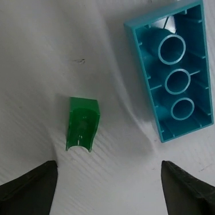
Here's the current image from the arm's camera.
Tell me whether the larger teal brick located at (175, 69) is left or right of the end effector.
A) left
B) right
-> B
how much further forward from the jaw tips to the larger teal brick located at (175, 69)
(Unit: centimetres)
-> 1.2 centimetres
